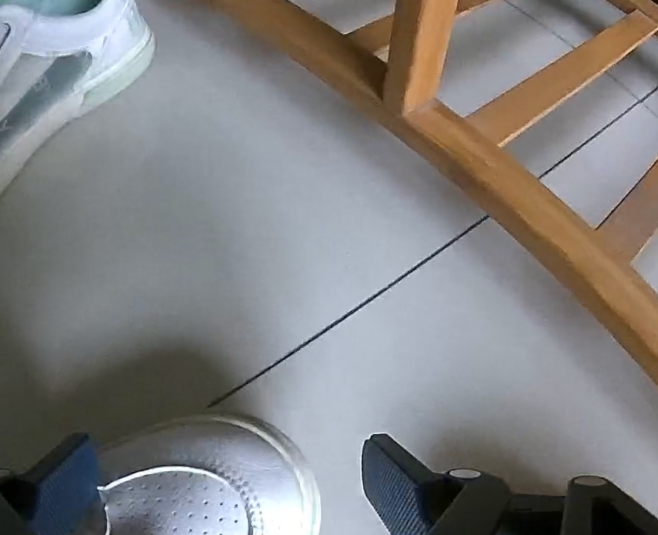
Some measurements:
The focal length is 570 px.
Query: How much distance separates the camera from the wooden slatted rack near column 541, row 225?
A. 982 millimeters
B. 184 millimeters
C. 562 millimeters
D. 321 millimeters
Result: B
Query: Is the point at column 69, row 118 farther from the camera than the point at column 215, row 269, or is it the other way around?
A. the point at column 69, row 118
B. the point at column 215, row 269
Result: A
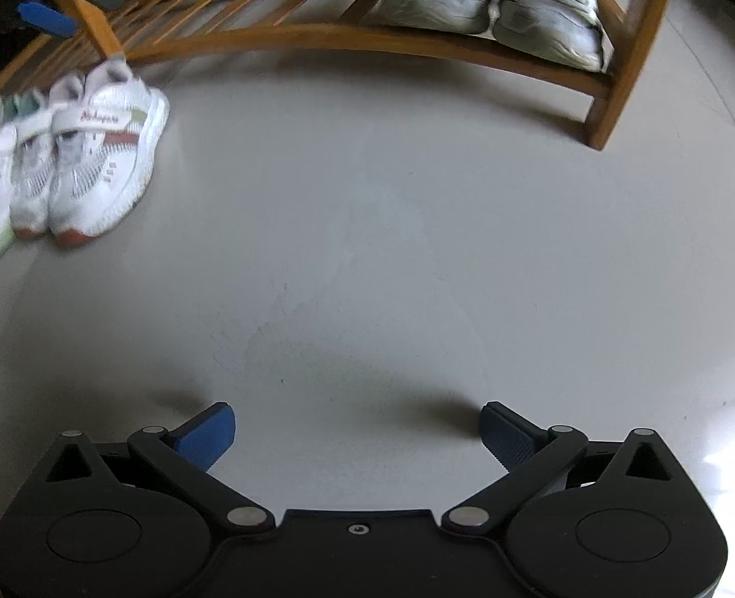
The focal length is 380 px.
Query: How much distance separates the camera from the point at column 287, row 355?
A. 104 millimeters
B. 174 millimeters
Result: B
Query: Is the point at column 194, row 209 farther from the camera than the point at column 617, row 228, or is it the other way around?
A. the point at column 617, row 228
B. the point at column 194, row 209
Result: B
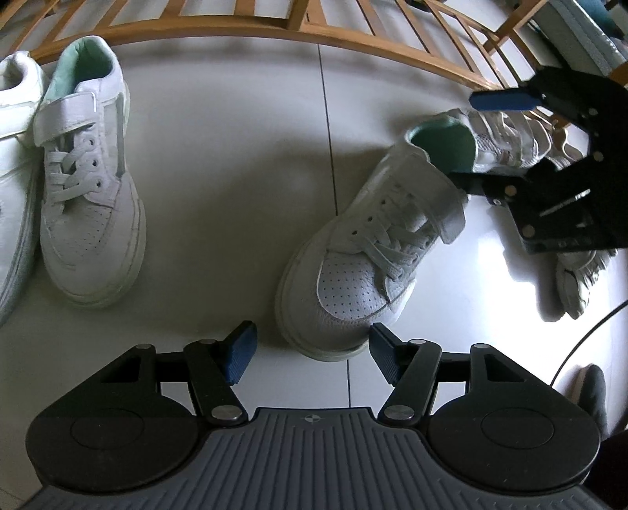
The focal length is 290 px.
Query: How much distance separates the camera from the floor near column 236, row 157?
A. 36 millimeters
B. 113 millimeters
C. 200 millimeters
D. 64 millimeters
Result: C
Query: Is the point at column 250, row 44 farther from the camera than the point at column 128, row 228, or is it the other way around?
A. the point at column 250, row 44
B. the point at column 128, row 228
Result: A
